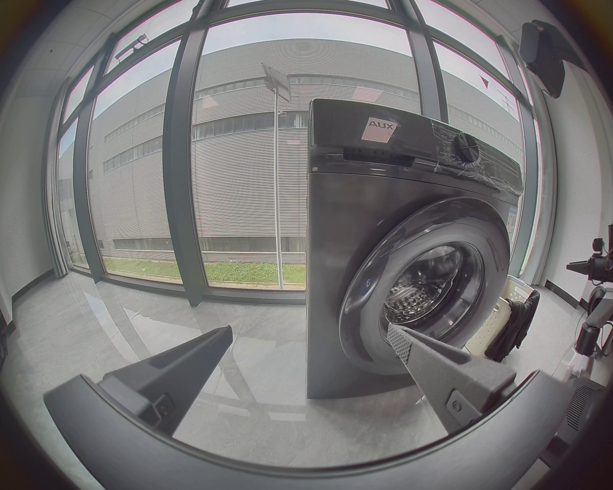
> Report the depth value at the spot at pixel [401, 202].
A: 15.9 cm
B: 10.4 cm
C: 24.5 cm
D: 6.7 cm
C
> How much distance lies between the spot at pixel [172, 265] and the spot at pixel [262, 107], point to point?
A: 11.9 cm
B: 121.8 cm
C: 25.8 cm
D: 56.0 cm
B
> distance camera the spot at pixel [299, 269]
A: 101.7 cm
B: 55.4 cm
A
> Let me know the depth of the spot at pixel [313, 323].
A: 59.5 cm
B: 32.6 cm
B
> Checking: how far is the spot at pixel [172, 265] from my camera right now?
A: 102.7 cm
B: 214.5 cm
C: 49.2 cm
A
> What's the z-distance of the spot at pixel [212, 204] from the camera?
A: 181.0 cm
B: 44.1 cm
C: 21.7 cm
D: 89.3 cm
D
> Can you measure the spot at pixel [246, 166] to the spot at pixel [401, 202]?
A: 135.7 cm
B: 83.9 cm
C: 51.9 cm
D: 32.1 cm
B
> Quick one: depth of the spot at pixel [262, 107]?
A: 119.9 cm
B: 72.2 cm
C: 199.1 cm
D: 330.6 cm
B
